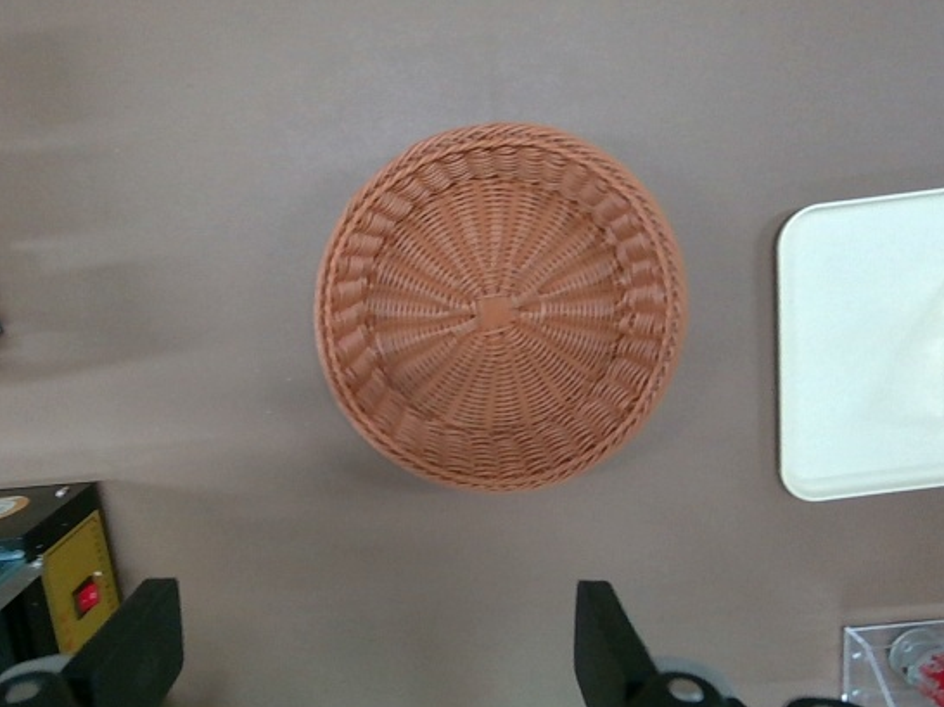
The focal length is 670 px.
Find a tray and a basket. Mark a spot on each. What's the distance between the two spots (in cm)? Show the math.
Tray: pixel (868, 267), depth ~ 57.0 cm
Basket: pixel (503, 289), depth ~ 56.8 cm
Gap in the image plane ~ 31.3 cm
Depth gap = 57.0 - 56.8 = 0.2 cm
Distance = sqrt(gap in the image plane**2 + depth gap**2) = sqrt(31.3**2 + 0.2**2) = 31.3 cm
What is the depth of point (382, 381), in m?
0.582
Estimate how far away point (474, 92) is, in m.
0.547
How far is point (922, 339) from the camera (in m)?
0.582
